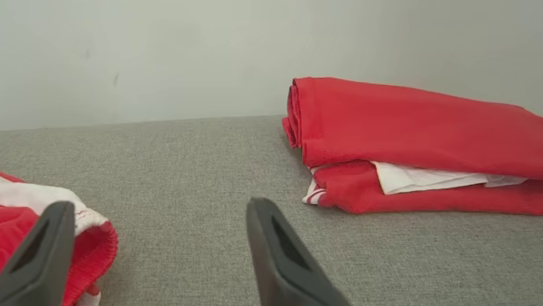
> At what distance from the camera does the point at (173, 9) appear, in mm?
About 526 mm
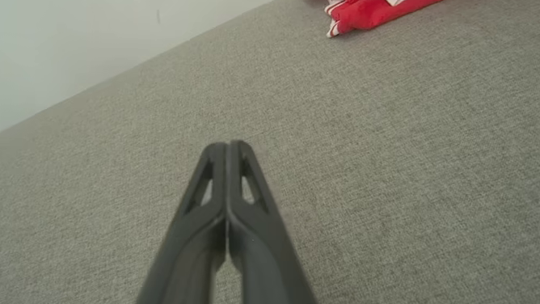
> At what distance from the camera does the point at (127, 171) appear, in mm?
About 269 mm
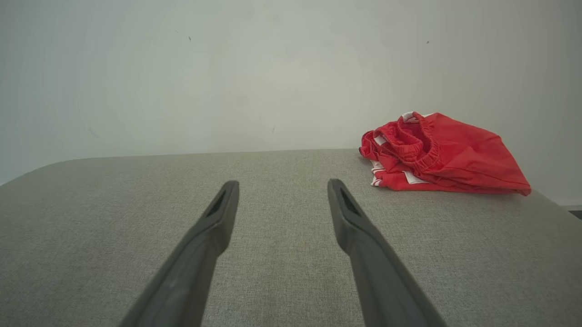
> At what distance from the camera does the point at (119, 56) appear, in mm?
About 534 mm
